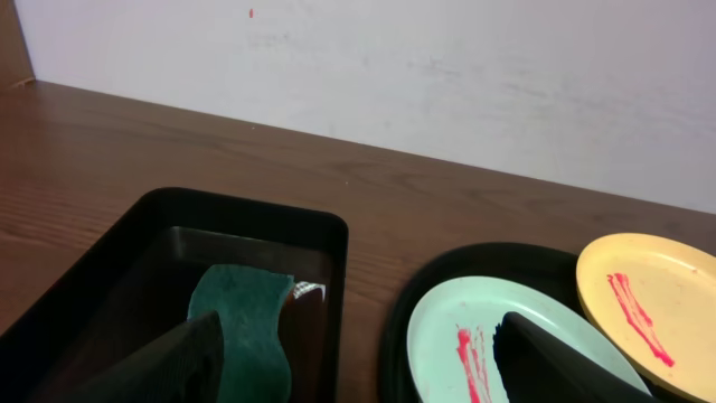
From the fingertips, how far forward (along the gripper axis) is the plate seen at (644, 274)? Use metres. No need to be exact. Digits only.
0.24
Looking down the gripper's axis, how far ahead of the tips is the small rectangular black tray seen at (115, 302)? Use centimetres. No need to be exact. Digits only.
14
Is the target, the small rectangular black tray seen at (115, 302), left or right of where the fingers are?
left
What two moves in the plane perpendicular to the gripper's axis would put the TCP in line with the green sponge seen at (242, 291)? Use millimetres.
86 to the left; 103 down
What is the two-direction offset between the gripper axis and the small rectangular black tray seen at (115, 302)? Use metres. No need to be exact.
0.19 to the left; 0.12 down
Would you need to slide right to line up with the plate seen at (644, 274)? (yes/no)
Yes
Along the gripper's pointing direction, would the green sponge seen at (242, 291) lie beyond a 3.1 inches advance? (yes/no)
Yes
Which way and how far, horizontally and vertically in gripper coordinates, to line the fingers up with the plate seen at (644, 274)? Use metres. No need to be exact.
0.30 to the right; 0.16 down
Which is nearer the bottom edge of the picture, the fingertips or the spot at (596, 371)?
The spot at (596, 371)
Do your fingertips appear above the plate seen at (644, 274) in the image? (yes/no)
No
